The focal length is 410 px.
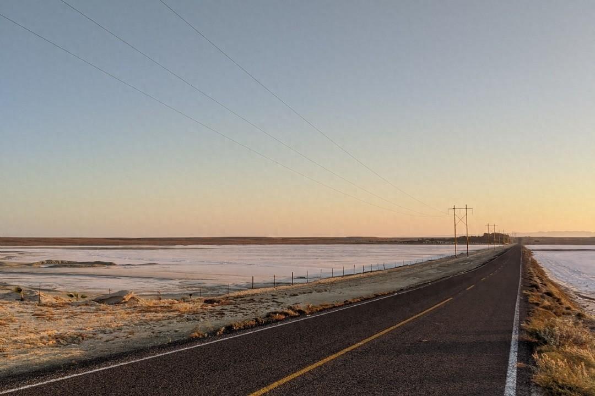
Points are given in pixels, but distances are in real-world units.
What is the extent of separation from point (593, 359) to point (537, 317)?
745 centimetres

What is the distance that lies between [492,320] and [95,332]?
14.6 m

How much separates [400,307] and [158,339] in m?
11.2

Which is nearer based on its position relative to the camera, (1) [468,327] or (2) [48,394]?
(2) [48,394]

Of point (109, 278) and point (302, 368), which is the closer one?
point (302, 368)

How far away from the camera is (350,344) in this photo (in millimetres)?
11086

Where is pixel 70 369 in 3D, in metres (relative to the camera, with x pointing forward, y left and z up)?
(8.49, 4.73, -3.58)

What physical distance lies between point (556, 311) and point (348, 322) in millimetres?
12475

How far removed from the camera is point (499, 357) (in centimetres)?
1015

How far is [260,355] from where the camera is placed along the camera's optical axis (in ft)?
32.1

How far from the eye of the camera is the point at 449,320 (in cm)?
1545

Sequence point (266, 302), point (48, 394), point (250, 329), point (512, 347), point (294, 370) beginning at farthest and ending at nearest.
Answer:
point (266, 302) > point (250, 329) > point (512, 347) > point (294, 370) > point (48, 394)

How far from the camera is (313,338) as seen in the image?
38.7 feet

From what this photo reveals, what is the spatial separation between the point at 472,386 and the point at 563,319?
12719 millimetres

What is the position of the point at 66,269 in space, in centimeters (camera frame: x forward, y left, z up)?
(5594, 3168, -986)

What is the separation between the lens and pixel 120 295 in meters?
25.2

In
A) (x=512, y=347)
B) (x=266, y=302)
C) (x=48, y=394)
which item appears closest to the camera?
(x=48, y=394)

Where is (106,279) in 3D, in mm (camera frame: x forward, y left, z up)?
(43250, 20235, -8672)

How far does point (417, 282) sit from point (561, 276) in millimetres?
31853

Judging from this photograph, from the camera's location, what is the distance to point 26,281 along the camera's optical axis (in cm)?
4006

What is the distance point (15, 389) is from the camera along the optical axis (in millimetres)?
7191

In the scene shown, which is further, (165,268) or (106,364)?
(165,268)

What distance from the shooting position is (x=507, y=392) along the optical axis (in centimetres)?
755
